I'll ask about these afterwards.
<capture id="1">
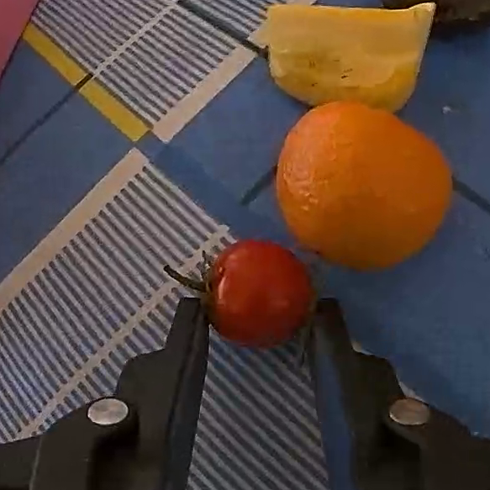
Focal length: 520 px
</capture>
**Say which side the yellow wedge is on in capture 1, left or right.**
right

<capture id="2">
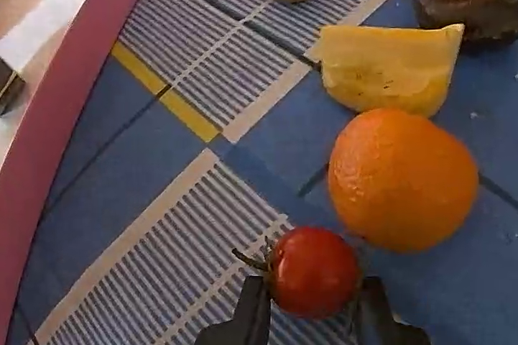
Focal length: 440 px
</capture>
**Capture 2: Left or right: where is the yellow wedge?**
right

